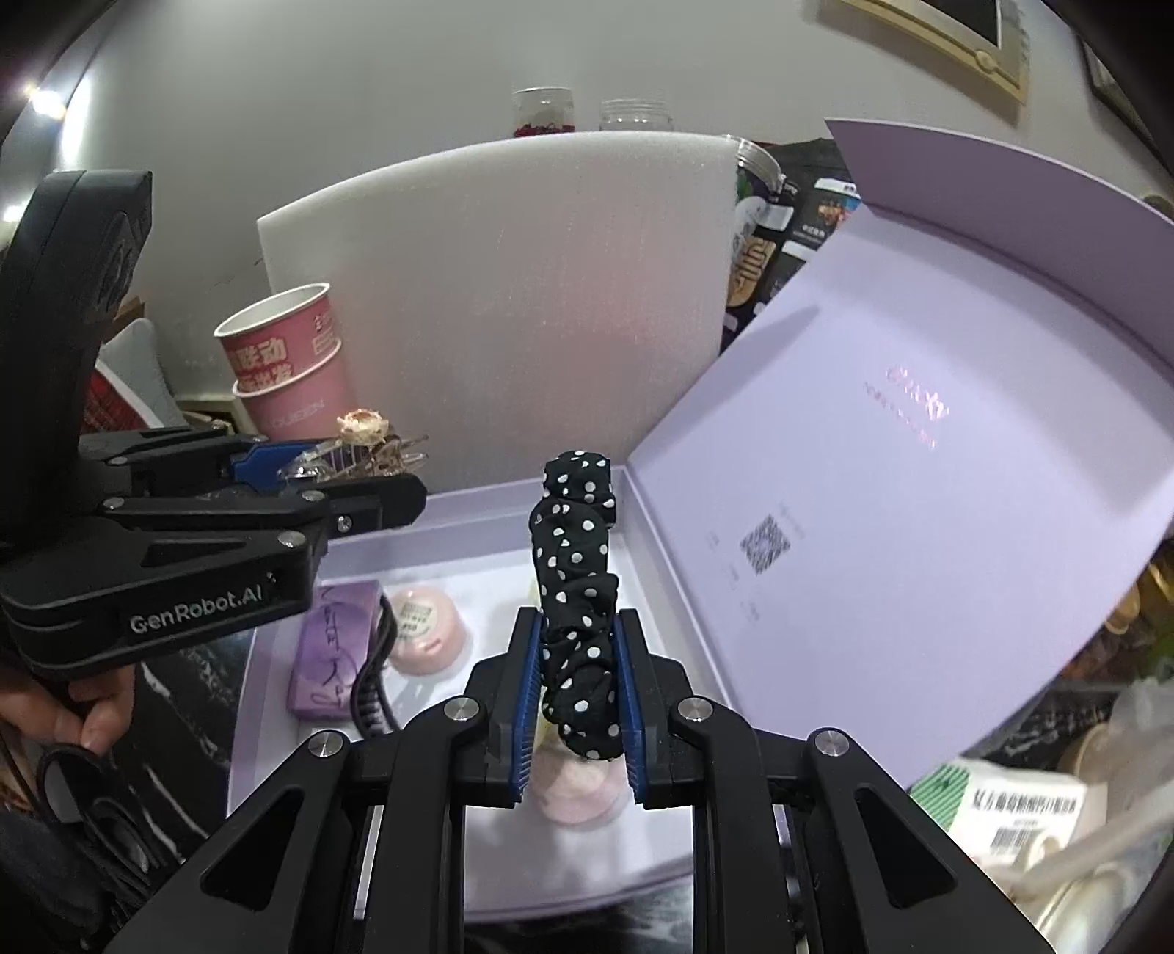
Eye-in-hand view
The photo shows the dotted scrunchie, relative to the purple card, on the right.
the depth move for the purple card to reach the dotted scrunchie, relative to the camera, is closer
